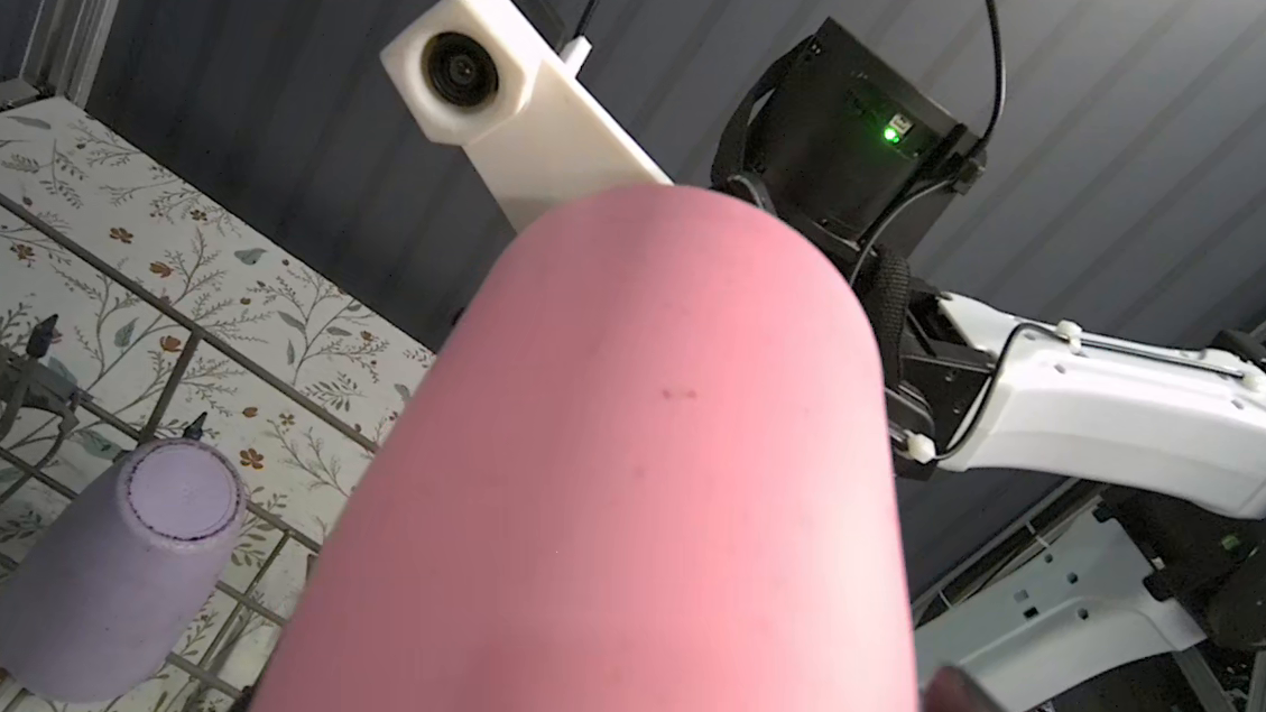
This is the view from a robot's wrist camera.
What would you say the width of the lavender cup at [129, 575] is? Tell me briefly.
The lavender cup at [129, 575] is roughly 0.071 m across.

